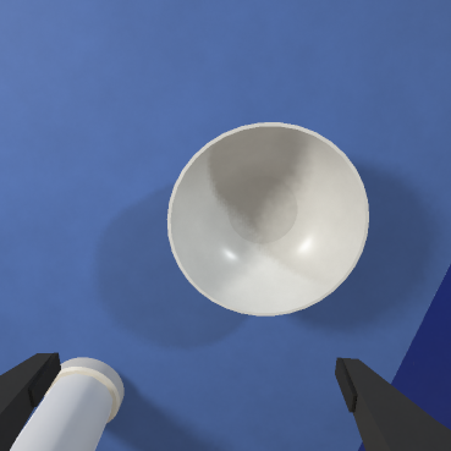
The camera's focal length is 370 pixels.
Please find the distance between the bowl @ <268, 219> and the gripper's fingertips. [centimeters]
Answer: 27.2
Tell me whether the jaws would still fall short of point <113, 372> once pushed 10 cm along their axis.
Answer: yes
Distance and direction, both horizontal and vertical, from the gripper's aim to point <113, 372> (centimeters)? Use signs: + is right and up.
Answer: [-13.1, -22.3]
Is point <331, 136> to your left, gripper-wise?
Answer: no
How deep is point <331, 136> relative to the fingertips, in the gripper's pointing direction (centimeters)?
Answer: 27.1
